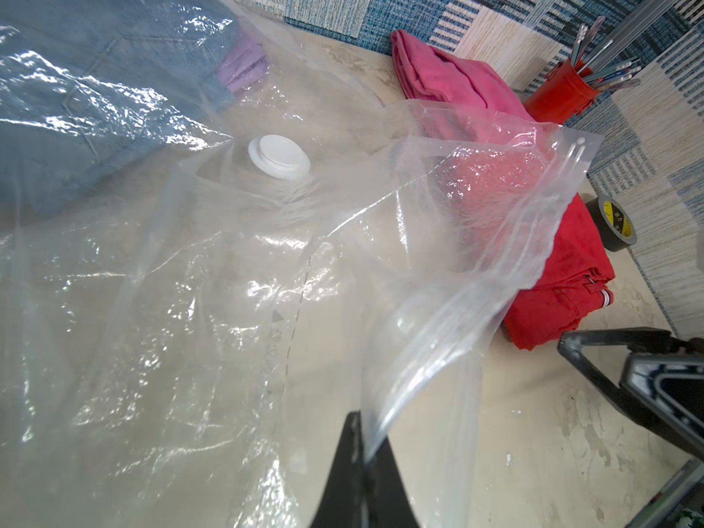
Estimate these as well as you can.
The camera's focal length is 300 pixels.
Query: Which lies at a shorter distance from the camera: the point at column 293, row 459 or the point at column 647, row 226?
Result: the point at column 293, row 459
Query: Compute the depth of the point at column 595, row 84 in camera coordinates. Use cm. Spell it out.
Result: fifty-three centimetres
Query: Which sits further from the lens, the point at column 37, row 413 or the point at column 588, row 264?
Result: the point at column 588, row 264
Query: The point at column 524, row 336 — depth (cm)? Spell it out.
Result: thirty-five centimetres
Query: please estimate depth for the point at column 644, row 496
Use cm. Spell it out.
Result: thirty-five centimetres
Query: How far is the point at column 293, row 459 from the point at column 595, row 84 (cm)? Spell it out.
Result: seventy-five centimetres
